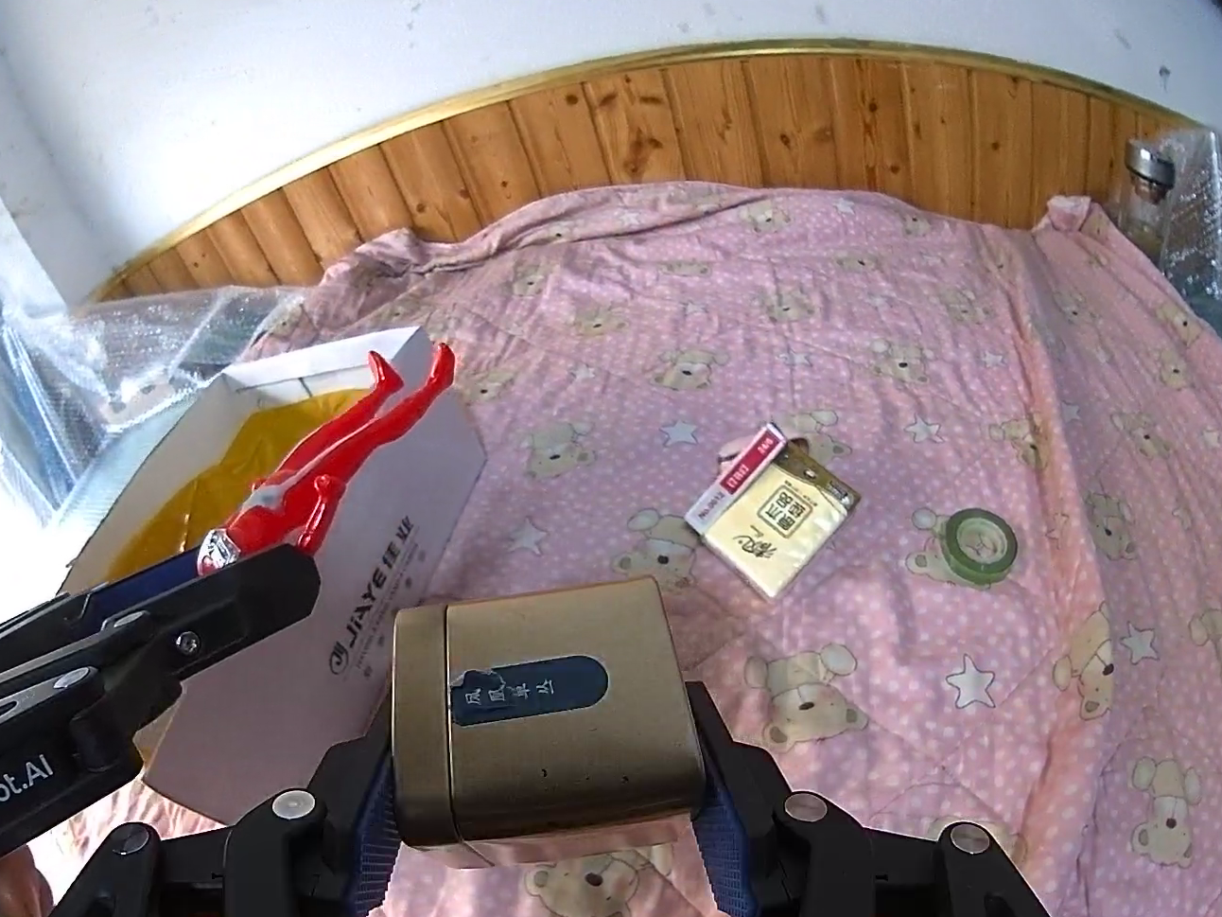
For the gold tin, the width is 2 inches.
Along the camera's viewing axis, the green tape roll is 10 inches out.
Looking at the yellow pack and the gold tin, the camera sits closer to the gold tin.
